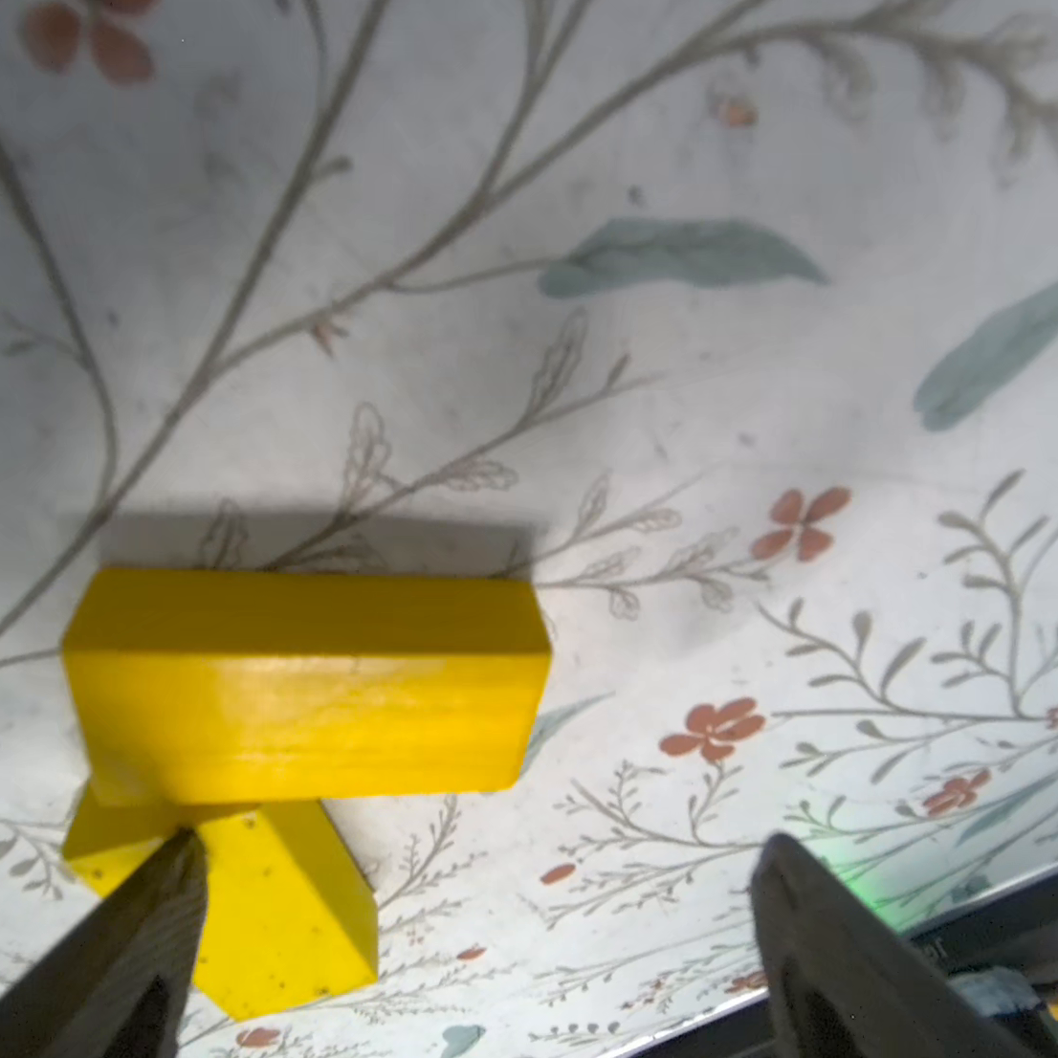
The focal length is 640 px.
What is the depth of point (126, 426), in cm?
7.5
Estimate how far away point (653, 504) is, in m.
0.09
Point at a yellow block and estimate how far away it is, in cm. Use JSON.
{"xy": [251, 686], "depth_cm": 8.1}
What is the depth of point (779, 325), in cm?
8.1
